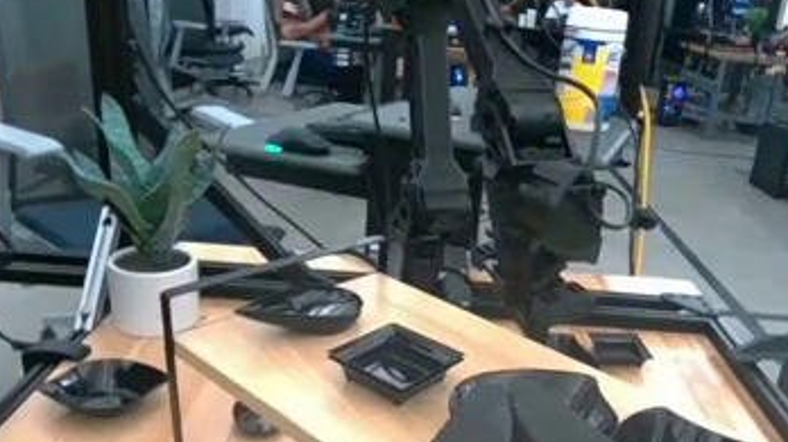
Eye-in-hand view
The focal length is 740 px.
1. Quick sanity check: is the square black plate at (392, 361) closer than 0.5m to the end effector tips?
yes
